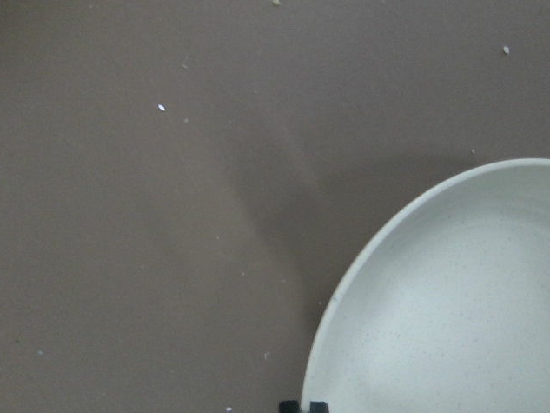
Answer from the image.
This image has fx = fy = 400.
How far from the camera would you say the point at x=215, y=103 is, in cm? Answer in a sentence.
Along the camera's viewing axis, the point at x=215, y=103 is 18.2 centimetres out.
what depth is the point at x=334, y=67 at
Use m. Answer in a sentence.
The estimated depth of the point at x=334, y=67 from the camera is 0.188 metres.
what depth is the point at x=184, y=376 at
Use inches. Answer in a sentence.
The camera sees the point at x=184, y=376 at a depth of 7.2 inches.
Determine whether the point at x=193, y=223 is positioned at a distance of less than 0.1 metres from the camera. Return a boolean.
False
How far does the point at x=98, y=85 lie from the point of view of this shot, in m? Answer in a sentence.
Seen from the camera, the point at x=98, y=85 lies at a depth of 0.176 metres.
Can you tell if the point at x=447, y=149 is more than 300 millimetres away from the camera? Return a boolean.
False
